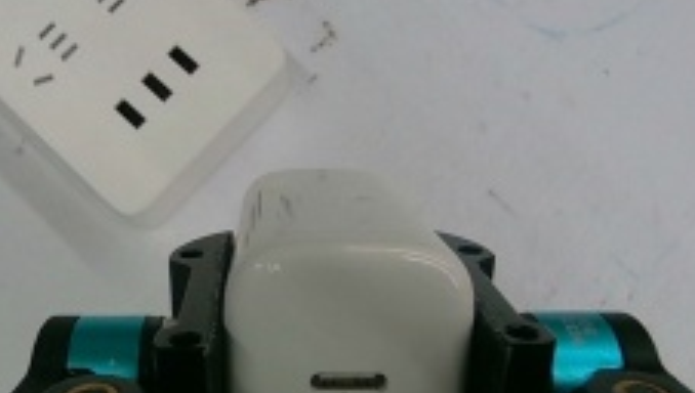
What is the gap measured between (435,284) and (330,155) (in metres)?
0.194

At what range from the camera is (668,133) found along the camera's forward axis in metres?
0.284

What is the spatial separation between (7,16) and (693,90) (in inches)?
10.60

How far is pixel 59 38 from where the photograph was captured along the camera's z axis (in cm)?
24.3

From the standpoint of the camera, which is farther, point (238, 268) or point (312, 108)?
point (312, 108)

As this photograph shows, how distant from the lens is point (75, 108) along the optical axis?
238 mm

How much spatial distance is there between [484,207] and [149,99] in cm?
13.5

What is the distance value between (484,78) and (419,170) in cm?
4.6

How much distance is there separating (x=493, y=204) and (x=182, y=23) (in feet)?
0.453

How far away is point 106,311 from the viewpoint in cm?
25.1

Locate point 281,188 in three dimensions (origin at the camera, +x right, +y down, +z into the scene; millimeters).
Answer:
(-10, -1, 101)

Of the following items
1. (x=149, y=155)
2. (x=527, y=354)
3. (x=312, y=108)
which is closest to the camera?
(x=527, y=354)

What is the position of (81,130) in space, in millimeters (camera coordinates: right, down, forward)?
(-97, -25, 237)

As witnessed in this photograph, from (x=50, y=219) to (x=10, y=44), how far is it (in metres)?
0.069

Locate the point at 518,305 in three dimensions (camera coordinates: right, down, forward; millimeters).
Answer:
(64, 42, 266)

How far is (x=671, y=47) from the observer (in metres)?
0.292

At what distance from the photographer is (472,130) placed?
0.278 meters

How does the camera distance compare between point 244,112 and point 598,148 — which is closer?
point 244,112

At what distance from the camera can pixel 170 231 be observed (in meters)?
0.260

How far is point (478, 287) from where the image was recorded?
0.095 meters

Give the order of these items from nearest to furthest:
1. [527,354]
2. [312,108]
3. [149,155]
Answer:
[527,354] < [149,155] < [312,108]

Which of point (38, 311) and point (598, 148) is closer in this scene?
point (38, 311)

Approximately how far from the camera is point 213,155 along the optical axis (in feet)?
0.822
